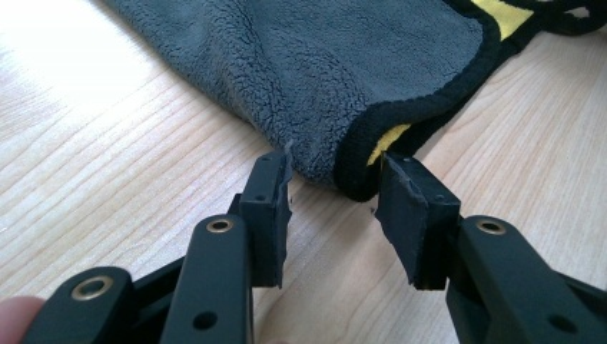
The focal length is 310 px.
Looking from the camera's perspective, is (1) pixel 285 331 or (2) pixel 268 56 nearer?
(1) pixel 285 331

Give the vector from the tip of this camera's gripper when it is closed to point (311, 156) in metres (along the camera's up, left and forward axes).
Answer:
(0.012, 0.007, -0.013)

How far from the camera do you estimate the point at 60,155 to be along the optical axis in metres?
0.122

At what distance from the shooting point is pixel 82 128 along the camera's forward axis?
12.9cm

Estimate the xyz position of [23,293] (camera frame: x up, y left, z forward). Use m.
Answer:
(-0.038, 0.087, 0.096)

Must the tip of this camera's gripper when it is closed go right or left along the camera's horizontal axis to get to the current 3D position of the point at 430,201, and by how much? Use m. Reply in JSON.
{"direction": "right", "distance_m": 0.019}

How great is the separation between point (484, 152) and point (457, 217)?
8.6cm

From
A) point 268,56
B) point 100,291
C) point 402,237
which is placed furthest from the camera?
point 268,56

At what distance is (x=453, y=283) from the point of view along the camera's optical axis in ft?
0.233

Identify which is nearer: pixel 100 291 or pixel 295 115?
pixel 100 291

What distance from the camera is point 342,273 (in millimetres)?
108

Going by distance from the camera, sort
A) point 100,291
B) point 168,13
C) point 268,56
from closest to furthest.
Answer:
point 100,291 < point 268,56 < point 168,13

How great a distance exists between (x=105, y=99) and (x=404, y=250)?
13.9 cm

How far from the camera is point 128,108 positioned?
5.38 inches

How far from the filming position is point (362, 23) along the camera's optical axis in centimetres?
16.8

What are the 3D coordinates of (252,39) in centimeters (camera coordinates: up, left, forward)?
(5.4, 2.1, 12.7)

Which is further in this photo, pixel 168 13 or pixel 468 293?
pixel 168 13

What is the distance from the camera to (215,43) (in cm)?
12.5

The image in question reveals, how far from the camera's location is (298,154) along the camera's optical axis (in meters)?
0.103

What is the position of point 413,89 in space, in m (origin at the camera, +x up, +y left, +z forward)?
(0.037, -0.049, 0.139)

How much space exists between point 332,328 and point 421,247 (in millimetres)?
45

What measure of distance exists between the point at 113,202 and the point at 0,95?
0.257 feet

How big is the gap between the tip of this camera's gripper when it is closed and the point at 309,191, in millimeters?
12

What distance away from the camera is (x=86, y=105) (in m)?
0.135

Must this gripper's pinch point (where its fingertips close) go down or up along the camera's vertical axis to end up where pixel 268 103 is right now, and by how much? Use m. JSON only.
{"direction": "up", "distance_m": 0.031}

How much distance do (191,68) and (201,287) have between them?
0.113 metres

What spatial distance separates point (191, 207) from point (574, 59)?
0.223m
